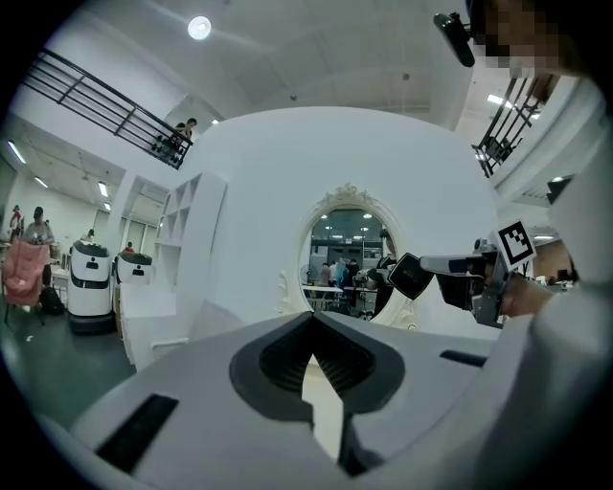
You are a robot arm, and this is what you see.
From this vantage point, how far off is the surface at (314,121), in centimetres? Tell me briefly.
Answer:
Relative to the camera, the surface at (314,121) sits at a depth of 95.9 centimetres.
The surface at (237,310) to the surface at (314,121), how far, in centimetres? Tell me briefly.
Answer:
The surface at (237,310) and the surface at (314,121) sit about 152.6 centimetres from each other.
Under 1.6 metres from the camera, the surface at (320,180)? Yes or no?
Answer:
yes
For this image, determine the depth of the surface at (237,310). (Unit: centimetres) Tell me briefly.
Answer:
The surface at (237,310) lies at roughly 84.6 centimetres from the camera.
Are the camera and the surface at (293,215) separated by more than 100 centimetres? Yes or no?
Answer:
no
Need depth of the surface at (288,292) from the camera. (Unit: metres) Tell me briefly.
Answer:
Measured from the camera, the surface at (288,292) is 0.656 metres away.
